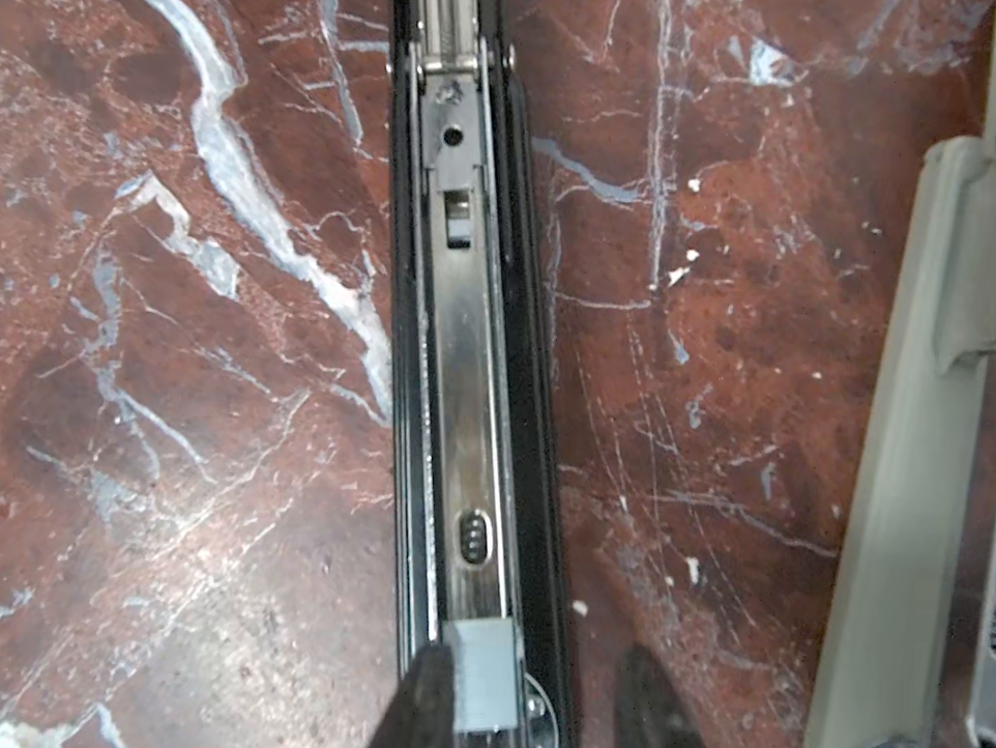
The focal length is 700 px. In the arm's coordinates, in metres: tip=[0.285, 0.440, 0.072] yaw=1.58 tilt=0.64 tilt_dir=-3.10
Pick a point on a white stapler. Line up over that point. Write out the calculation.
White stapler: at (945, 406)
Spot straight below the gripper: (521, 611)
Error right in the image ~ 0.088 m
Error up in the image ~ 0.033 m
Image right, in the arm's axes = (cos(yaw), sin(yaw)) = (cos(1.58), sin(1.58)) = (-0.009, 1.000)
Image up, in the arm's axes = (-sin(yaw), cos(yaw)) = (-1.000, -0.009)
Move = error right * image right + error up * image up = 0.088 * (-0.009, 1.000) + 0.033 * (-1.000, -0.009) = (-0.034, 0.088) m
Target = tip + move = (0.285, 0.440) + (-0.034, 0.088) = (0.251, 0.528) m
Length of the move = sqrt((-0.034)**2 + 0.088**2) = 0.094 m
Lined up already (within 0.02 m)? 0.094 >= 0.02, so no
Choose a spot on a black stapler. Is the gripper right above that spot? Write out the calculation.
Black stapler: at (471, 352)
Spot straight below the gripper: (521, 611)
Error right in the image ~ -0.010 m
Error up in the image ~ 0.043 m
Image right, in the arm's axes = (cos(yaw), sin(yaw)) = (cos(1.58), sin(1.58)) = (-0.009, 1.000)
Image up, in the arm's axes = (-sin(yaw), cos(yaw)) = (-1.000, -0.009)
Move = error right * image right + error up * image up = -0.010 * (-0.009, 1.000) + 0.043 * (-1.000, -0.009) = (-0.043, -0.010) m
Target = tip + move = (0.285, 0.440) + (-0.043, -0.010) = (0.242, 0.430) m
Length of the move = sqrt((-0.043)**2 + (-0.010)**2) = 0.044 m
Lined up (within 0.02 m)? 0.044 >= 0.02, so no
